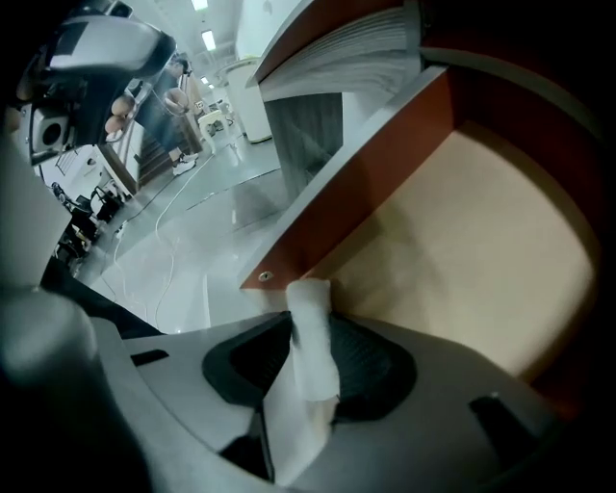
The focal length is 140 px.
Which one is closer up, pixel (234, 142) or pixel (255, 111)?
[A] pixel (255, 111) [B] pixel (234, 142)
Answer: [A] pixel (255, 111)
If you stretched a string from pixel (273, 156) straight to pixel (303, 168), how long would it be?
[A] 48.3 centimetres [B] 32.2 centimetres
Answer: [B] 32.2 centimetres
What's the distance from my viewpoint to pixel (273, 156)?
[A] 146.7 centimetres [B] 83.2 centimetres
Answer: [B] 83.2 centimetres
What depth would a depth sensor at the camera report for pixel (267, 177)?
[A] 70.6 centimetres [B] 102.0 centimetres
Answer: [A] 70.6 centimetres
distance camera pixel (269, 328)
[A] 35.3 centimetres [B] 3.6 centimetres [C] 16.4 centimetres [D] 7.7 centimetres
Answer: [D] 7.7 centimetres
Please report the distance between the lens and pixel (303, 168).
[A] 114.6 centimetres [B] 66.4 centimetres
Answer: [B] 66.4 centimetres
